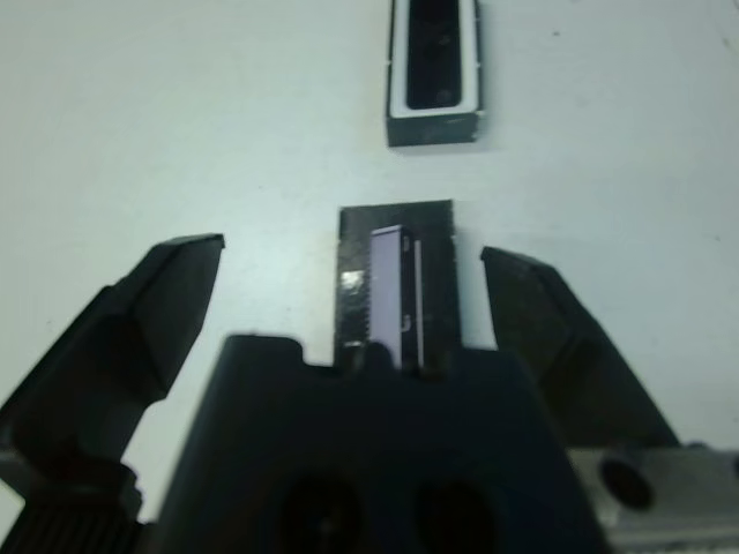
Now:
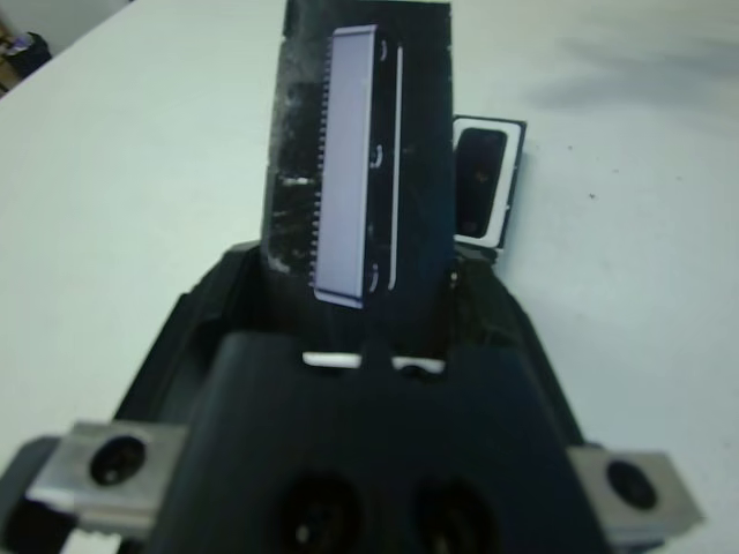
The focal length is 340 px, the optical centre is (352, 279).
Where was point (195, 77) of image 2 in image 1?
[88, 19]
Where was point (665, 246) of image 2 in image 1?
[634, 68]
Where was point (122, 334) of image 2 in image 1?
hidden
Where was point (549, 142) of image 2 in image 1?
out of view
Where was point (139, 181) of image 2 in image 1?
[76, 155]
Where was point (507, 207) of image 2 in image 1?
[477, 64]
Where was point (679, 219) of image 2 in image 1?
[642, 38]
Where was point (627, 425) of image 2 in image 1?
[626, 244]
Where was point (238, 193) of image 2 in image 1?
[188, 134]
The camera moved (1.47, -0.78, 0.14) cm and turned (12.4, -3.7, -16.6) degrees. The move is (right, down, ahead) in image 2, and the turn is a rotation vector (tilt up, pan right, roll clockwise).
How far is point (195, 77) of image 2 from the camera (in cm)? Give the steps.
Same point in image 1: (88, 19)
Lens distortion: too large to triangulate
Depth ≈ 36.7 cm
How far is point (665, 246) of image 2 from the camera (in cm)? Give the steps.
Same point in image 1: (634, 68)
Lens distortion: too large to triangulate
Depth ≈ 18.6 cm
